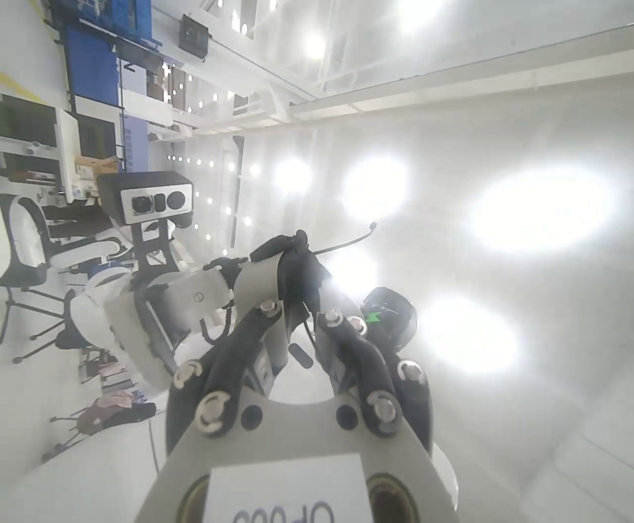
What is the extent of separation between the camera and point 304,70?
181.47 inches

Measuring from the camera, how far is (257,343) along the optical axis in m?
0.08

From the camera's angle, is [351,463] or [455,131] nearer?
[351,463]

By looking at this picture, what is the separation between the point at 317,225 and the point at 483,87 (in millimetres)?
3278

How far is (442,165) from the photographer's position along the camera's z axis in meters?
3.17

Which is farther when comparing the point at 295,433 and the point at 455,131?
the point at 455,131

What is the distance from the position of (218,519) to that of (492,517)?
5266 millimetres

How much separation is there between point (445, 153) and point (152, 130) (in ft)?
21.57

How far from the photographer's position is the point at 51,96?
3354 mm

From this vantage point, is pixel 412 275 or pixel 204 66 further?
pixel 204 66

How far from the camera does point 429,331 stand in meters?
3.50

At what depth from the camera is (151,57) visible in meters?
4.31

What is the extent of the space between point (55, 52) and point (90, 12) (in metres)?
0.85

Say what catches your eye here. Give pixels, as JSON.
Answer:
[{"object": "zip tie", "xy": [346, 242]}]

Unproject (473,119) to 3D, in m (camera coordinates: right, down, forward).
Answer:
(2.185, -1.824, 2.867)

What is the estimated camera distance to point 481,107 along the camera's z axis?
280.3cm

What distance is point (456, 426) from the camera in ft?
10.81

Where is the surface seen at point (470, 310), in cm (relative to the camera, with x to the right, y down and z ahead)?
(231.9, 70.7, 308.8)
